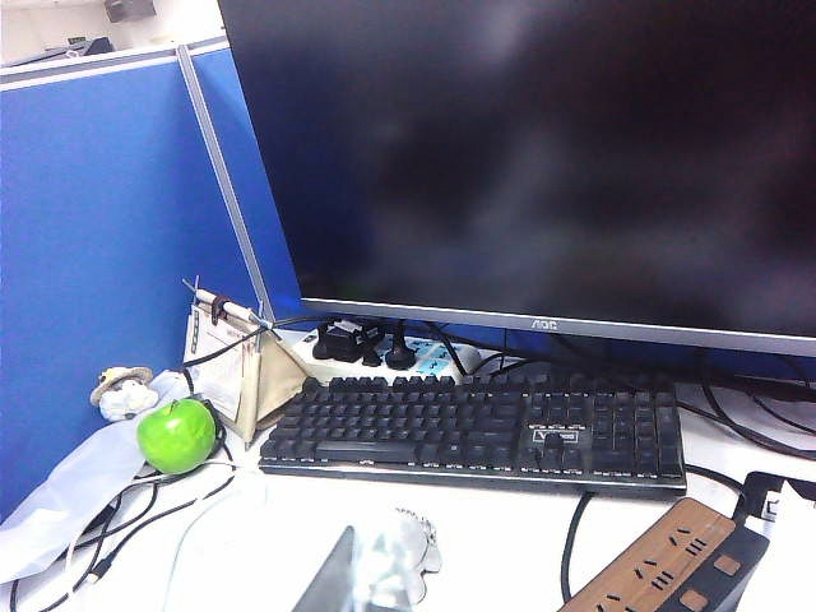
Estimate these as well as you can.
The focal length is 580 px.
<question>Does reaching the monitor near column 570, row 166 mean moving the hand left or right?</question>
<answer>From what I can see, right.</answer>
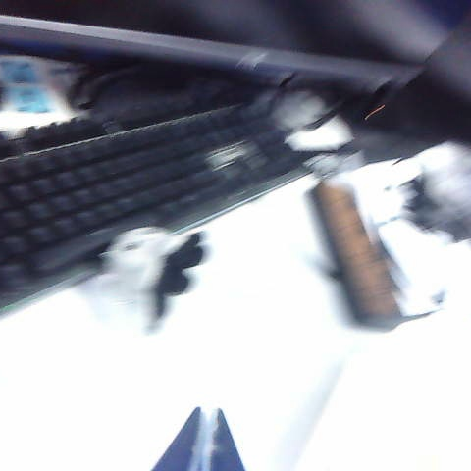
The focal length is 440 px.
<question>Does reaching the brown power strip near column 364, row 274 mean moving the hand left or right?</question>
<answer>From what I can see, right.</answer>
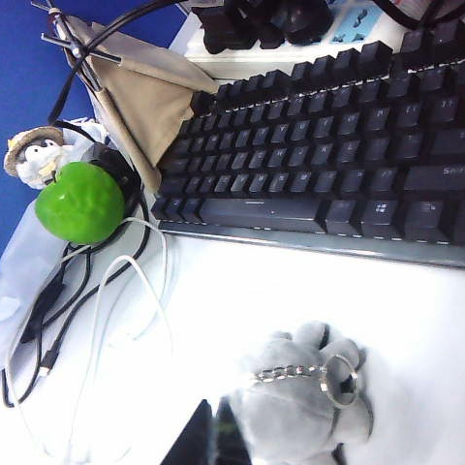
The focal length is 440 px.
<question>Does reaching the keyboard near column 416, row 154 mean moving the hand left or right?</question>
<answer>From what I can see, right.</answer>
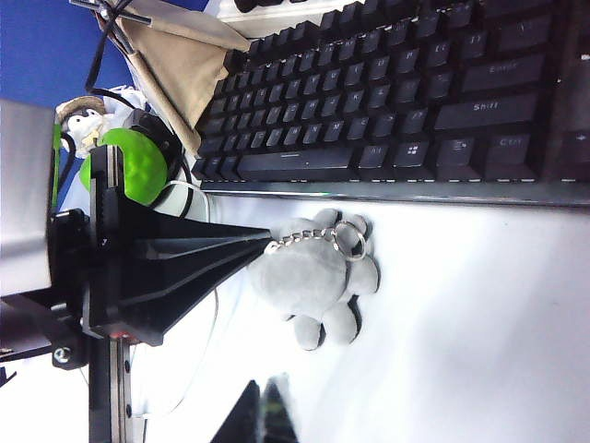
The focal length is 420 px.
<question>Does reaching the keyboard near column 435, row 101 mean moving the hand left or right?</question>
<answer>From what I can see, right.</answer>
